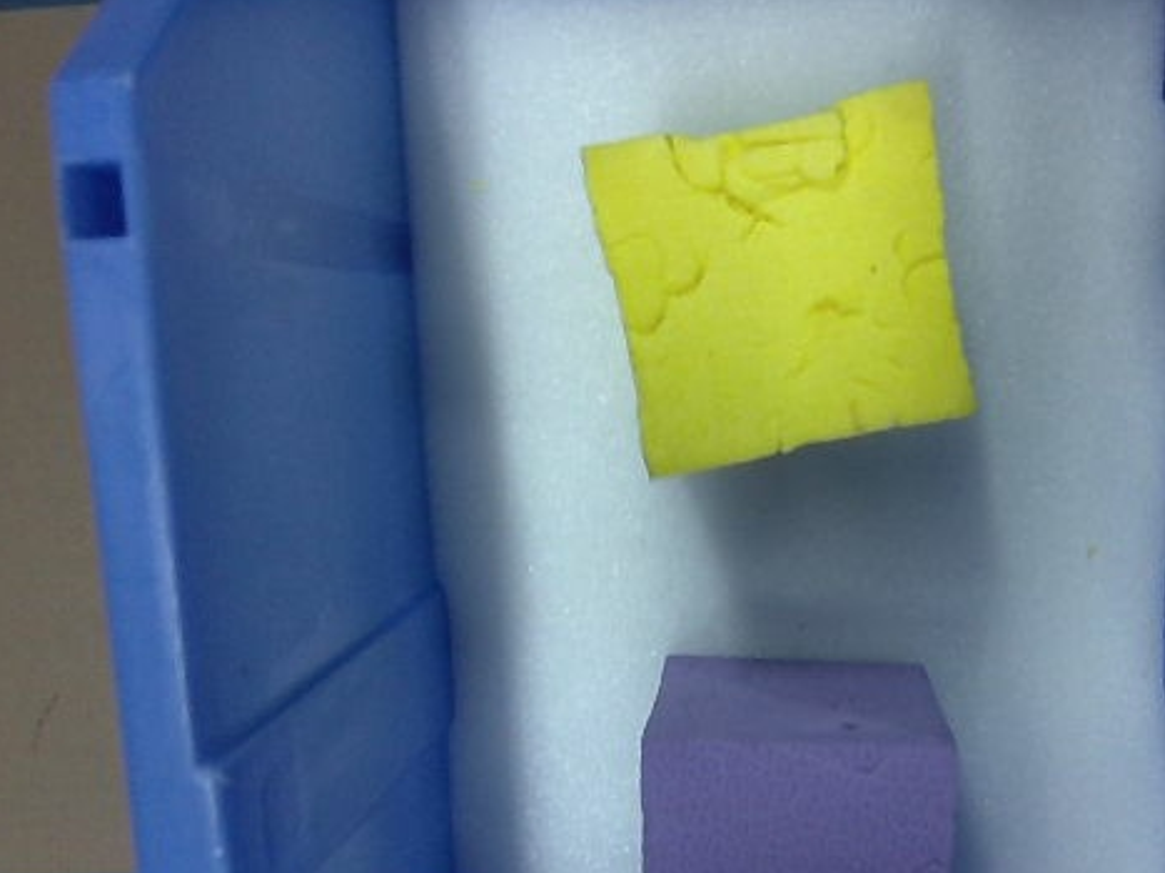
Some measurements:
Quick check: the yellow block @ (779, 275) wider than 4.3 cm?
yes
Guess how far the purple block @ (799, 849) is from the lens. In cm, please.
Roughly 21.3 cm from the viewpoint.
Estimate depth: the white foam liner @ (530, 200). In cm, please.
Its depth is about 24.5 cm.
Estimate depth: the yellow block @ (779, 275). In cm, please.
Looks like 21.0 cm.
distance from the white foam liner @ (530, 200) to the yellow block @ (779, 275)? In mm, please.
66 mm or so.
